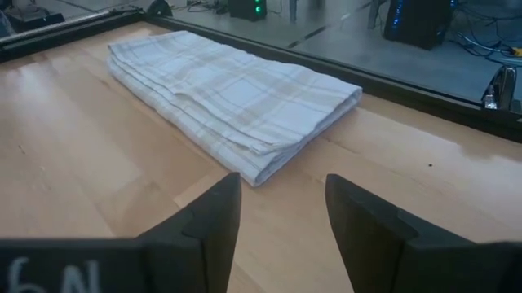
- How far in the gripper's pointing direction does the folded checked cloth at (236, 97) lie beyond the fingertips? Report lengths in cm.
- Counting only the direction the gripper points, the folded checked cloth at (236, 97) is ahead of the jaw tips by 19.6cm.
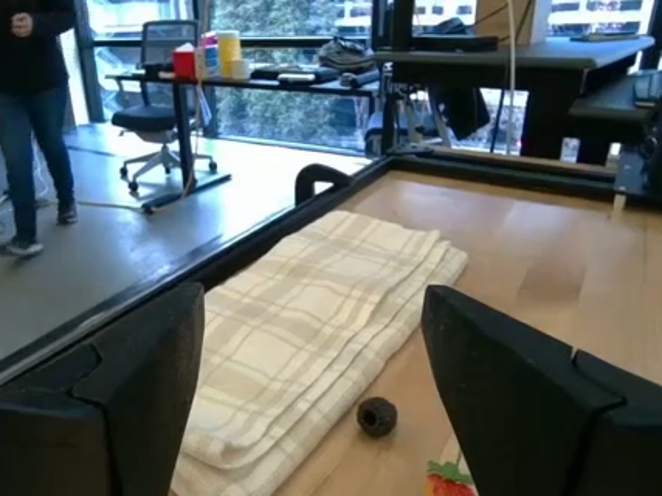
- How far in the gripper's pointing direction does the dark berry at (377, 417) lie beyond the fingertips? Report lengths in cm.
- Counting only the direction the gripper points, the dark berry at (377, 417) is ahead of the jaw tips by 14.2cm.
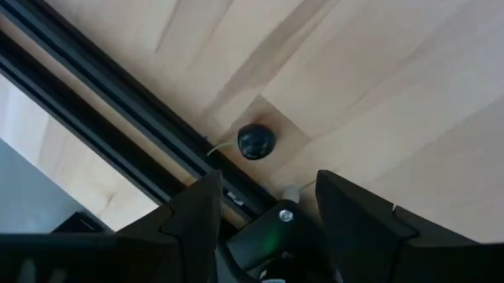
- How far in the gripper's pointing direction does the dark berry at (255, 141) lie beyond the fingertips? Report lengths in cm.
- Counting only the direction the gripper points, the dark berry at (255, 141) is ahead of the jaw tips by 4.9cm.
